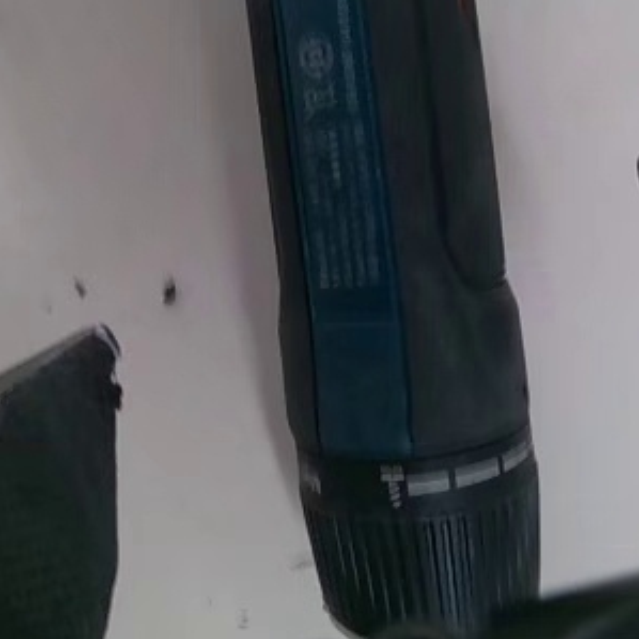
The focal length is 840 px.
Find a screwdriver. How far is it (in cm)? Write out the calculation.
Pixel: (368, 110)
Endpoints: (270, 187), (495, 162)
Span in the image = sqrt((495 - 270)^2 + (187 - 162)^2) = 226 px
Real span: about 3.3 cm
Distance from the camera = focal length * real span / span in the image = 840 * 3.3 / 226 = 12.3 cm
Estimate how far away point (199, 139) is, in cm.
14.9
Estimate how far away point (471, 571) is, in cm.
12.2
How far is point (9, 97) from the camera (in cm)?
14.8
